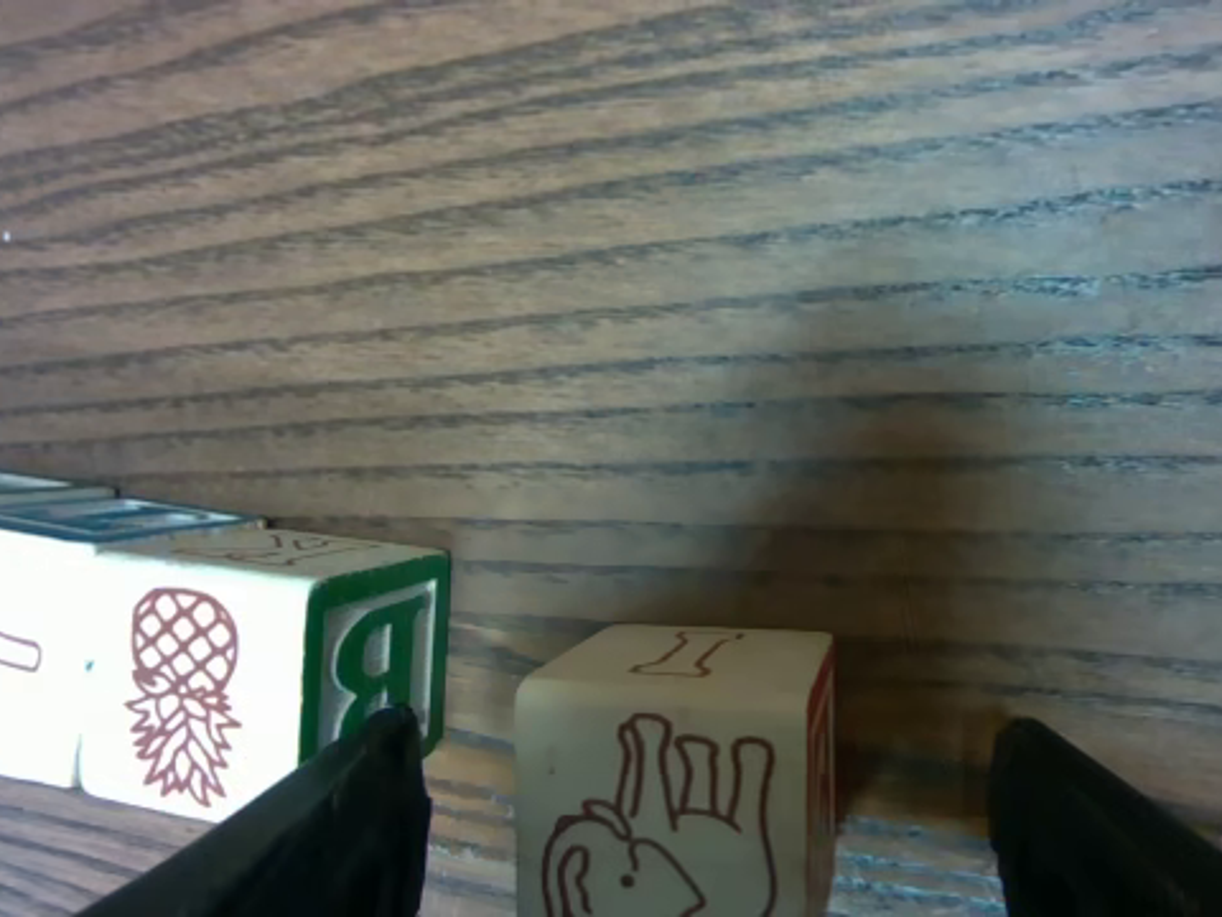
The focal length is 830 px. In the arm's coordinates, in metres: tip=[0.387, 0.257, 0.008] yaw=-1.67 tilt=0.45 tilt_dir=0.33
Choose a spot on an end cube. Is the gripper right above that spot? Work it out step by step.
End cube: at (675, 765)
Spot straight below the gripper: (727, 758)
Offset right in the image ≈ -0.002 m
Offset up in the image ≈ 0.004 m
Image right, in the arm's axes = (cos(yaw), sin(yaw)) = (cos(-1.67), sin(-1.67)) = (-0.099, -0.995)
Image up, in the arm's axes = (-sin(yaw), cos(yaw)) = (0.995, -0.099)
Move = offset right × image right + offset up × image up = -0.002 × (-0.099, -0.995) + 0.004 × (0.995, -0.099) = (0.004, 0.002) m
Target = tip + move = (0.387, 0.257) + (0.004, 0.002) = (0.391, 0.259) m
Length of the move = √(0.004² + 0.002²) = 0.004 m
Lined up (within 0.02 m)? 0.004 < 0.02, so yes
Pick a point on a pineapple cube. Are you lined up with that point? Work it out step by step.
Pineapple cube: at (189, 678)
Spot straight below the gripper: (727, 758)
Offset right in the image ≈ -0.059 m
Offset up in the image ≈ 0.008 m
Image right, in the arm's axes = (cos(yaw), sin(yaw)) = (cos(-1.67), sin(-1.67)) = (-0.099, -0.995)
Image up, in the arm's axes = (-sin(yaw), cos(yaw)) = (0.995, -0.099)
Move = offset right × image right + offset up × image up = -0.059 × (-0.099, -0.995) + 0.008 × (0.995, -0.099) = (0.014, 0.058) m
Target = tip + move = (0.387, 0.257) + (0.014, 0.058) = (0.401, 0.315) m
Length of the move = √(0.014² + 0.058²) = 0.060 m
Lined up (within 0.02 m)? 0.060 ≥ 0.02, so no
